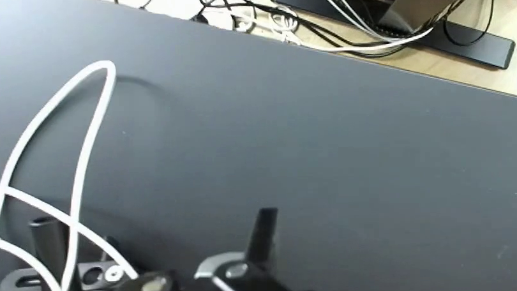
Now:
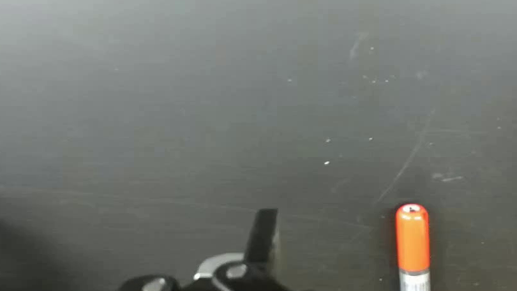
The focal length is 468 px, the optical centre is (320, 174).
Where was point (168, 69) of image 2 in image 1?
[402, 249]
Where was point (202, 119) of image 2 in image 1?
[414, 278]
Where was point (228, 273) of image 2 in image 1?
on the gripper
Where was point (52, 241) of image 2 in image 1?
out of view
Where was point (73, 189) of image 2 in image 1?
out of view
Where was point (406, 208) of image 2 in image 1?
out of view
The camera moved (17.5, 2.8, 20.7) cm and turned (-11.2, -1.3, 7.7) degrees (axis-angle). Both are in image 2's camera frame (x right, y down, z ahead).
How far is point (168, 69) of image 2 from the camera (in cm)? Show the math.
Same point in image 1: (402, 249)
Lens distortion: small
With the camera's turn undone = (402, 249) rotated by (11.2, 1.3, -7.7) degrees = (415, 145)
Parallax in x = 415 - 168 = 247 px
Pixels from centre = 415 - 320 = 95 px
Depth = (focal length * move right - pixels from centre * move ahead) / parallax = (468 * 17.5 - 95 * 20.7) / 247 = (8190 - 1966.5) / 247 = 6223.5 / 247 = 25.2 cm
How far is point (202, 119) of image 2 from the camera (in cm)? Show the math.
Same point in image 1: (414, 278)
Lens distortion: small
With the camera's turn undone = (414, 278) rotated by (11.2, 1.3, -7.7) degrees = (430, 171)
Parallax in x = 430 - 202 = 228 px
Pixels from centre = 430 - 320 = 110 px
Depth = (focal length * move right - pixels from centre * move ahead) / parallax = (468 * 17.5 - 110 * 20.7) / 228 = (8190 - 2277) / 228 = 5913 / 228 = 25.9 cm
